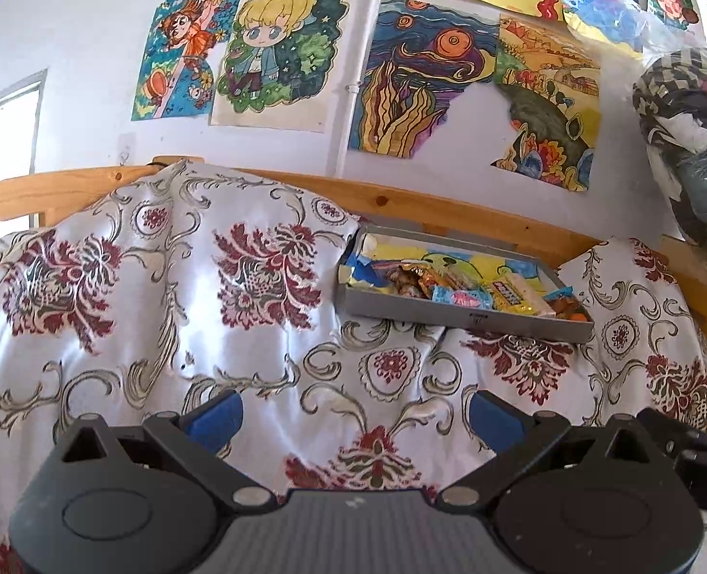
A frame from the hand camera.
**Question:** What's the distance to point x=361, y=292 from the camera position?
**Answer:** 16.9 in

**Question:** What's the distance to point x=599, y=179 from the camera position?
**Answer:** 25.0 in

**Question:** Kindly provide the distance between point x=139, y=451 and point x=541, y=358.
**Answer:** 16.8 in

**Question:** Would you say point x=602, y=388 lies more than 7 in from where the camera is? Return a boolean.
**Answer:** true

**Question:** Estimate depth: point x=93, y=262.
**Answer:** 12.4 in

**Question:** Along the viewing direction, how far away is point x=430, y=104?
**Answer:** 25.2 in

